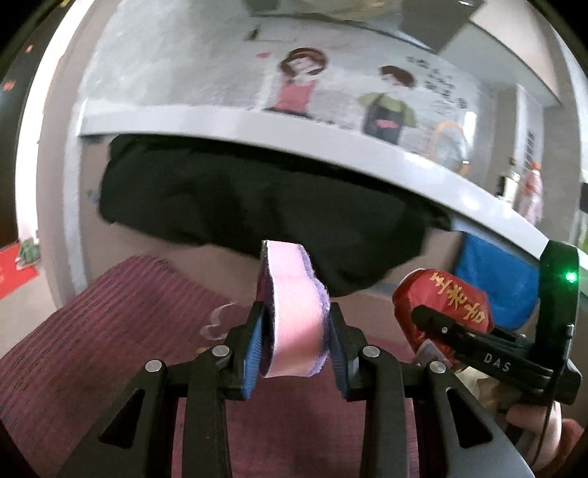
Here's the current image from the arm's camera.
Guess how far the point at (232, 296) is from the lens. approx. 42.0 centimetres
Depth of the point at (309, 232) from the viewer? approx. 30.9 centimetres
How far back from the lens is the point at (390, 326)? approx. 38.9 centimetres
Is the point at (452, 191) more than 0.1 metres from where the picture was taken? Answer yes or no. yes
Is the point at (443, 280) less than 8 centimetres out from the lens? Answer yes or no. no
